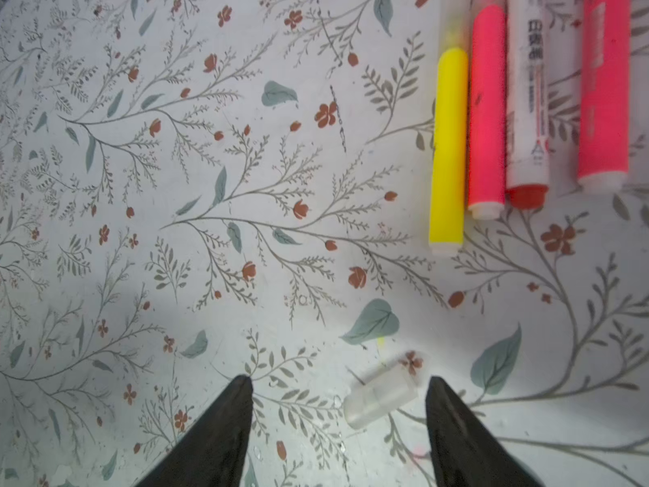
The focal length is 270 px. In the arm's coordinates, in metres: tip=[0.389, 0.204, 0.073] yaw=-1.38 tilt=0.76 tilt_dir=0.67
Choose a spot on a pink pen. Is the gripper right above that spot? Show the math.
Pink pen: at (602, 166)
Spot straight below the gripper: (379, 357)
Gap right in the picture ≈ 0.099 m
Gap up in the picture ≈ 0.078 m
Picture right, in the arm's axes = (cos(yaw), sin(yaw)) = (cos(-1.38), sin(-1.38)) = (0.190, -0.982)
Picture up, in the arm's axes = (-sin(yaw), cos(yaw)) = (0.982, 0.190)
Move = gap right × picture right + gap up × picture up = 0.099 × (0.190, -0.982) + 0.078 × (0.982, 0.190) = (0.095, -0.082) m
New position = tip + move = (0.389, 0.204) + (0.095, -0.082) = (0.484, 0.122) m
Distance to move = √(0.095² + (-0.082)²) = 0.125 m
Lined up (within 0.02 m)? 0.125 ≥ 0.02, so no
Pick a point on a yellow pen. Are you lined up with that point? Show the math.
Yellow pen: at (448, 205)
Spot straight below the gripper: (379, 357)
Gap right in the picture ≈ 0.041 m
Gap up in the picture ≈ 0.070 m
Picture right, in the arm's axes = (cos(yaw), sin(yaw)) = (cos(-1.38), sin(-1.38)) = (0.190, -0.982)
Picture up, in the arm's axes = (-sin(yaw), cos(yaw)) = (0.982, 0.190)
Move = gap right × picture right + gap up × picture up = 0.041 × (0.190, -0.982) + 0.070 × (0.982, 0.190) = (0.077, -0.027) m
New position = tip + move = (0.389, 0.204) + (0.077, -0.027) = (0.466, 0.177) m
Distance to move = √(0.077² + (-0.027)²) = 0.082 m
Lined up (within 0.02 m)? 0.082 ≥ 0.02, so no
